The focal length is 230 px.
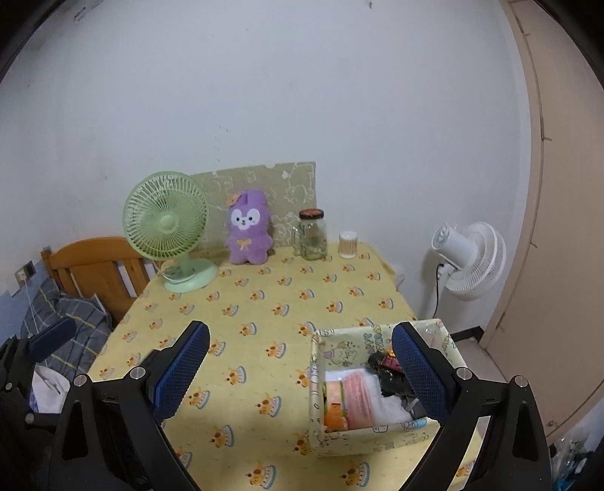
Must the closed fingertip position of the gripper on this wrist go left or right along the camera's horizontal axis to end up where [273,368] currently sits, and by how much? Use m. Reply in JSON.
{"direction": "left", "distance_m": 0.046}

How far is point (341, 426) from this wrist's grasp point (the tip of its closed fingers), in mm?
177

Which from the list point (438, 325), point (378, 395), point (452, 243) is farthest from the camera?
point (452, 243)

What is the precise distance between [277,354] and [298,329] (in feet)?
0.242

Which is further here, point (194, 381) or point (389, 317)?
point (389, 317)

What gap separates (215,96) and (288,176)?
362 millimetres

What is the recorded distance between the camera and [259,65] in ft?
1.711

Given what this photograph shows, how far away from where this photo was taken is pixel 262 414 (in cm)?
28.3

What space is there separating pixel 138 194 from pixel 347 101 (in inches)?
24.97

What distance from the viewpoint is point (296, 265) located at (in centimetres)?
67.8

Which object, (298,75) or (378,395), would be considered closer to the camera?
(378,395)

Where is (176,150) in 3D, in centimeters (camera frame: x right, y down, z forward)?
(-40.4, -35.5, 62.6)

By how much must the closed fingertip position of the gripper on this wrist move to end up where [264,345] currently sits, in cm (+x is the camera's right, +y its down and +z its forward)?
(-6.8, 12.5, 28.2)

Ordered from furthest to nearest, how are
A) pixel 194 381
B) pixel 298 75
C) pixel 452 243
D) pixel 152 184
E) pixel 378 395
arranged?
pixel 452 243, pixel 298 75, pixel 152 184, pixel 194 381, pixel 378 395

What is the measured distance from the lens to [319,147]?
65.9 cm

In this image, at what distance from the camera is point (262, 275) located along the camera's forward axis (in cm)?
63.4

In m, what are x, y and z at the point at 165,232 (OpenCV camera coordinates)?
(-0.301, -0.059, 0.459)

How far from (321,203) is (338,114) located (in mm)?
301

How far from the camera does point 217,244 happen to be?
0.786 m

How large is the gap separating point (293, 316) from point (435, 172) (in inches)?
27.41

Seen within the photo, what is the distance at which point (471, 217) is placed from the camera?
0.775 m

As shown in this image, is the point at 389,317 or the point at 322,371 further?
the point at 389,317

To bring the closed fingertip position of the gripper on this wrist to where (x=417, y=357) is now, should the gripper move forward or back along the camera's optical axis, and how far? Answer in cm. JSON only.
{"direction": "back", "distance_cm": 4.7}

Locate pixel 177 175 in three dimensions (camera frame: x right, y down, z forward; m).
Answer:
(-0.271, -0.186, 0.442)

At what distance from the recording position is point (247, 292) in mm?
568

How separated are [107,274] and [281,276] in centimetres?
82.7

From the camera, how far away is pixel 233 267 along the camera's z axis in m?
0.686
